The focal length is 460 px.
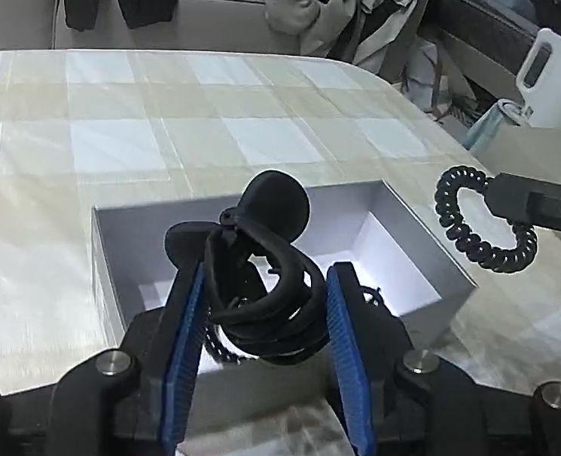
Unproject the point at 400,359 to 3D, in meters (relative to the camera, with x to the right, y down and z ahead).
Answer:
(0.023, 0.026, 0.084)

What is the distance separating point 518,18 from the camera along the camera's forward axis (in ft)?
5.603

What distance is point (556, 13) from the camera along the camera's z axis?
1.853 metres

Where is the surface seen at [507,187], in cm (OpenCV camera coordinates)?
(9.7, -1.5, 18.0)

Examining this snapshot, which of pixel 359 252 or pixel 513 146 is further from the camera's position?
pixel 513 146

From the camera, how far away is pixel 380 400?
77 millimetres

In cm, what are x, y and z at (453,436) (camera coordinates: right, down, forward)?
(2.7, 3.4, 6.4)

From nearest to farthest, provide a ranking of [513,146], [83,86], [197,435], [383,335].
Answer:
[383,335]
[197,435]
[83,86]
[513,146]

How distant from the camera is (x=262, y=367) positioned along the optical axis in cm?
17.8

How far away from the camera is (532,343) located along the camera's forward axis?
30.7cm

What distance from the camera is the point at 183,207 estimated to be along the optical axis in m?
0.233

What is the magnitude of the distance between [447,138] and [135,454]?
1.771 ft

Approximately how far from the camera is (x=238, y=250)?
127 millimetres

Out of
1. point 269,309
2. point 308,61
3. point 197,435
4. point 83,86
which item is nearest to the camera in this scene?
point 269,309

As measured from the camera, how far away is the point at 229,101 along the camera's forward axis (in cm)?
45.9

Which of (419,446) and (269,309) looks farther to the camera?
(269,309)

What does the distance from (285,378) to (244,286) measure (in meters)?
0.090

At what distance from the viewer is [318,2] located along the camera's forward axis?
1149mm

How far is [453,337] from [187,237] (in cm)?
23.1

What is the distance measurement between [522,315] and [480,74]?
1.845 m

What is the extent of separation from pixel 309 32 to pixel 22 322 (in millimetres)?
1177

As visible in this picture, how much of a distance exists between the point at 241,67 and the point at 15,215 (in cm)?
34.9

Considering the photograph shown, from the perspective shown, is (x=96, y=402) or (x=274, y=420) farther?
(x=274, y=420)
